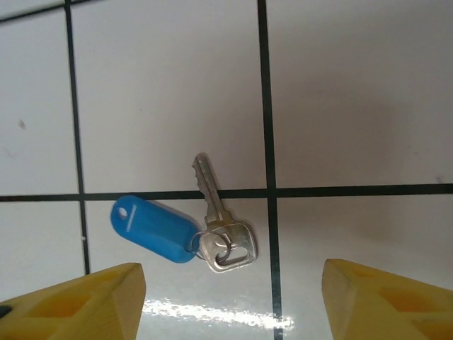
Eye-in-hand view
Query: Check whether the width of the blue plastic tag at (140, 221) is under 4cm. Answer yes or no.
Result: Yes.
